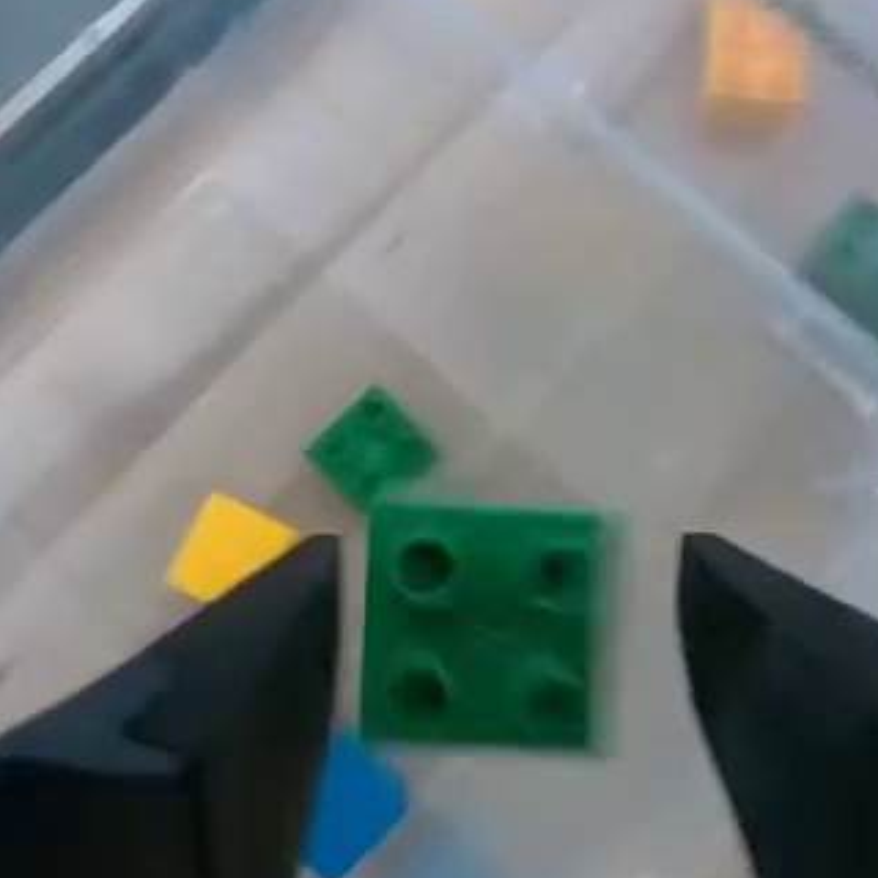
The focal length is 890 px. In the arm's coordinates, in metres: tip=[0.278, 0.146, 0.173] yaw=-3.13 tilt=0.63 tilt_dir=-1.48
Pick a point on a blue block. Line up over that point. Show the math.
Blue block: pixel (352, 808)
Going straight down, the gripper lands at: (518, 580)
Offset right in the image ≈ -0.046 m
Offset up in the image ≈ -0.047 m
Image right, in the arm's axes = (cos(yaw), sin(yaw)) = (cos(-3.13), sin(-3.13)) = (-1.000, -0.012)
Image up, in the arm's axes = (-sin(yaw), cos(yaw)) = (0.012, -1.000)
Move = offset right × image right + offset up × image up = -0.046 × (-1.000, -0.012) + (-0.047) × (0.012, -1.000) = (0.045, 0.048) m
Goal = tip + move = (0.278, 0.146) + (0.045, 0.048) = (0.323, 0.194) m
Length of the move = √(0.045² + 0.048²) = 0.066 m
Already lined up (within 0.02 m)? 0.066 ≥ 0.02, so no
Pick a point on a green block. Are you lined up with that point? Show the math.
Green block: pixel (481, 624)
Going straight down, the gripper lands at: (518, 580)
Offset right in the image ≈ -0.005 m
Offset up in the image ≈ -0.005 m
Image right, in the arm's axes = (cos(yaw), sin(yaw)) = (cos(-3.13), sin(-3.13)) = (-1.000, -0.012)
Image up, in the arm's axes = (-sin(yaw), cos(yaw)) = (0.012, -1.000)
Move = offset right × image right + offset up × image up = -0.005 × (-1.000, -0.012) + (-0.005) × (0.012, -1.000) = (0.005, 0.005) m
Goal = tip + move = (0.278, 0.146) + (0.005, 0.005) = (0.283, 0.151) m
Length of the move = √(0.005² + 0.005²) = 0.007 m
Lined up (within 0.02 m)? 0.007 < 0.02, so yes
